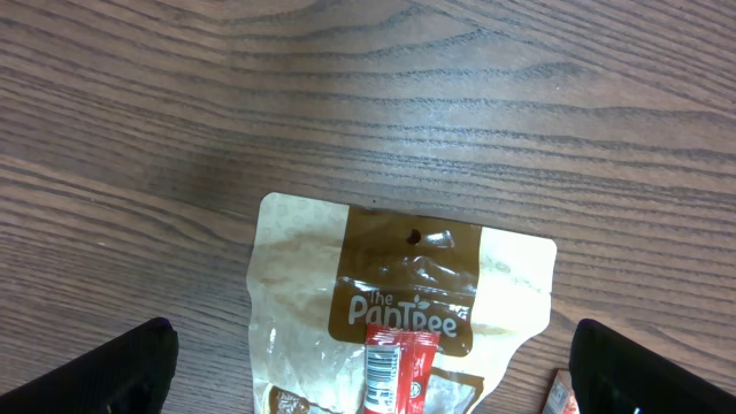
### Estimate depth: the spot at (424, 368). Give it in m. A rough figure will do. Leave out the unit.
0.17

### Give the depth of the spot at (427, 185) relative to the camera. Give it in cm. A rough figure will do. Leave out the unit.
19

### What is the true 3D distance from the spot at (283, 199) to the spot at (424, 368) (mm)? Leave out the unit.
106

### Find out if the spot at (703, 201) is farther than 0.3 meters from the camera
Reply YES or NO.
NO

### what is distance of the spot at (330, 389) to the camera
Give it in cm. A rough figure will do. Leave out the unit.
18

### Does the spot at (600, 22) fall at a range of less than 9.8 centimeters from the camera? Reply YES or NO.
NO

